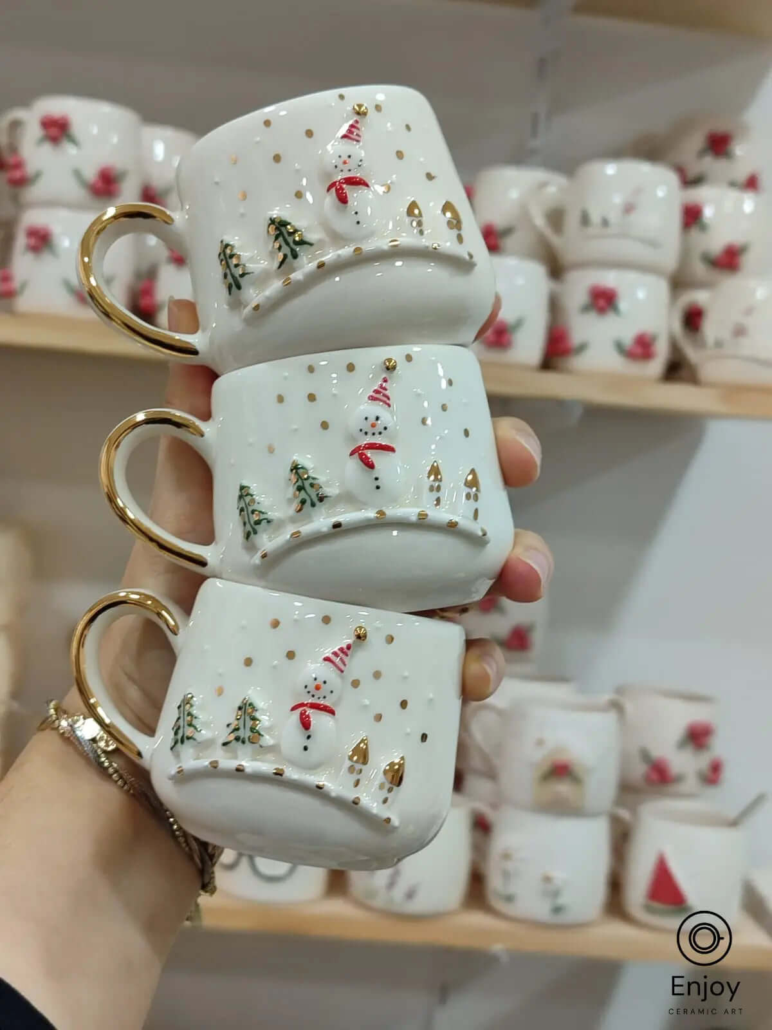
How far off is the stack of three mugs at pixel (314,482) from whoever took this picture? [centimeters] 32
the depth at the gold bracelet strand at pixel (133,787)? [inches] 15
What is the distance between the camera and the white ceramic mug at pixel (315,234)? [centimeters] 31
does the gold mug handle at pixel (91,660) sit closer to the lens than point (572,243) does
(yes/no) Yes
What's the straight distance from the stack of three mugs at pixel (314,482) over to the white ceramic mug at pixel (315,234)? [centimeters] 6
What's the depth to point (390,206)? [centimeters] 32
